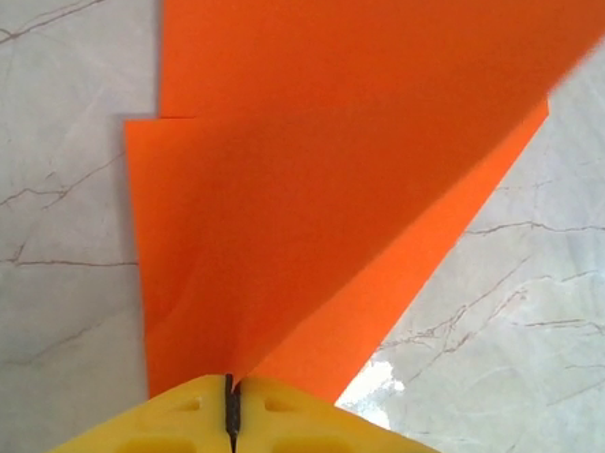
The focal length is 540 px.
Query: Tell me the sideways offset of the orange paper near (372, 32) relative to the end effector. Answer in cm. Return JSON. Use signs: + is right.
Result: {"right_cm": 3.0}
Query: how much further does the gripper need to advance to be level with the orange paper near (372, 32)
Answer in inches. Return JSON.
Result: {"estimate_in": 2.0}
